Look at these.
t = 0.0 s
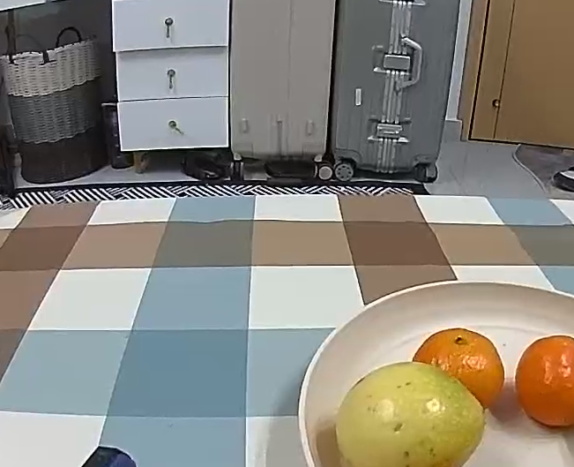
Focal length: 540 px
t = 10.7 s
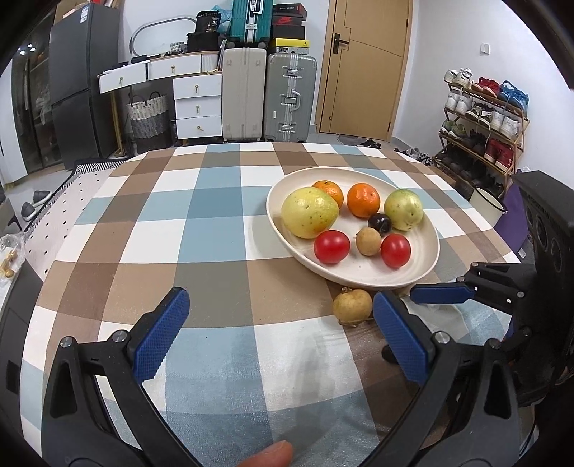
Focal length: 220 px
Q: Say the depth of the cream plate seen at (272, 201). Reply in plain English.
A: Seen from the camera, the cream plate seen at (272, 201) lies at a depth of 273 millimetres.
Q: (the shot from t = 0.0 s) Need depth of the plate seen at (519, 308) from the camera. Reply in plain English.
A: From where the picture was taken, the plate seen at (519, 308) is about 324 millimetres away.
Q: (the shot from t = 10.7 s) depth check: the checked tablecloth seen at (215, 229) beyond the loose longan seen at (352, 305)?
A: yes
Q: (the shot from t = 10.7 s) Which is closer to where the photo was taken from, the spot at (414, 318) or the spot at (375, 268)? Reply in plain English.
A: Looking at the spot at (414, 318) and the spot at (375, 268), the camera sits closer to the spot at (414, 318).
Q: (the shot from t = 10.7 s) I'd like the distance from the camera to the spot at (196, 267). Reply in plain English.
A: From where the picture was taken, the spot at (196, 267) is about 217 millimetres away.
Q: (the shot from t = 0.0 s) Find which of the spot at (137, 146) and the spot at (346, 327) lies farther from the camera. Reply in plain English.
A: Comparing how far the spot at (137, 146) and the spot at (346, 327) are from the camera, the farther is the spot at (137, 146).
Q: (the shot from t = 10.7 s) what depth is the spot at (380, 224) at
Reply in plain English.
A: From the lens, the spot at (380, 224) is about 255 millimetres away.
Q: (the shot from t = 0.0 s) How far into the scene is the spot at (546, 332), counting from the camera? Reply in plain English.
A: The depth of the spot at (546, 332) is 314 millimetres.
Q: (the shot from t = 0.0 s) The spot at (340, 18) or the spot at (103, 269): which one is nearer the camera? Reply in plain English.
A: Depth-wise, of the spot at (340, 18) and the spot at (103, 269), the nearer is the spot at (103, 269).
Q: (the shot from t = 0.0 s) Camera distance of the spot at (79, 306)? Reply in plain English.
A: The picture puts the spot at (79, 306) at a depth of 363 millimetres.
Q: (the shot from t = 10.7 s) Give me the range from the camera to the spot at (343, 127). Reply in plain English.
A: From where the picture was taken, the spot at (343, 127) is about 2729 millimetres away.
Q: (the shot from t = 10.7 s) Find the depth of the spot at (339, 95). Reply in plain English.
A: The camera is separated from the spot at (339, 95) by 2412 millimetres.
